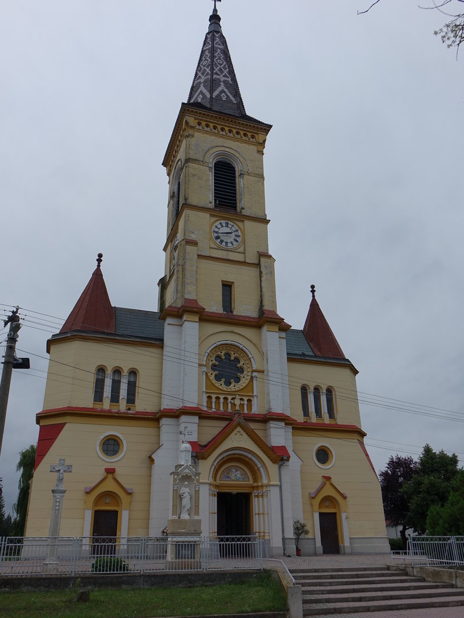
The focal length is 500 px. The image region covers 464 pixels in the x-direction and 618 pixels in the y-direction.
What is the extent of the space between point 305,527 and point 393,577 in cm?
871

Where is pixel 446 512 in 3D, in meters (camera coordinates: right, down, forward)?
(8.23, 7.82, 19.28)

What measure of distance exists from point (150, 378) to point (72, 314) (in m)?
6.24

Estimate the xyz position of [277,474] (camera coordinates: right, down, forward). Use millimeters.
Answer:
(2255, 8180, 24635)

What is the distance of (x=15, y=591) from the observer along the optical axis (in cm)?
1307

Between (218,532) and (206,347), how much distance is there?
9541 mm

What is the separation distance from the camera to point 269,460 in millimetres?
24755

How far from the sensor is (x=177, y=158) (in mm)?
36054

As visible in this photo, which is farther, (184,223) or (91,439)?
(184,223)

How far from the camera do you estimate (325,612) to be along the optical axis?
1246 centimetres

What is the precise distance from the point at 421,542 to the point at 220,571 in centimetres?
864

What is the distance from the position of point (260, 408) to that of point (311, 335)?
845 centimetres

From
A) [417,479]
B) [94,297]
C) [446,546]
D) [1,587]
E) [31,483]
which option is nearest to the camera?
[1,587]

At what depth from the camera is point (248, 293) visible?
1184 inches

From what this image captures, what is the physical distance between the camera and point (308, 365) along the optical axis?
30063mm

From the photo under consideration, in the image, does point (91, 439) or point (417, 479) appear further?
point (417, 479)

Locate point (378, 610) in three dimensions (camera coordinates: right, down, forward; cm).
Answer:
(383, 787, 1306)

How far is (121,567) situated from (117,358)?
44.0 feet

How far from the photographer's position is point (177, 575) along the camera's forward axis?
46.0 feet

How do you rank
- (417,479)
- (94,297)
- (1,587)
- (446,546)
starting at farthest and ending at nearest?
(417,479), (94,297), (446,546), (1,587)

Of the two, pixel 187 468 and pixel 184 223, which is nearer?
pixel 187 468

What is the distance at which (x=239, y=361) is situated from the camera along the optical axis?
2797cm

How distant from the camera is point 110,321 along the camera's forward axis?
28.9 m
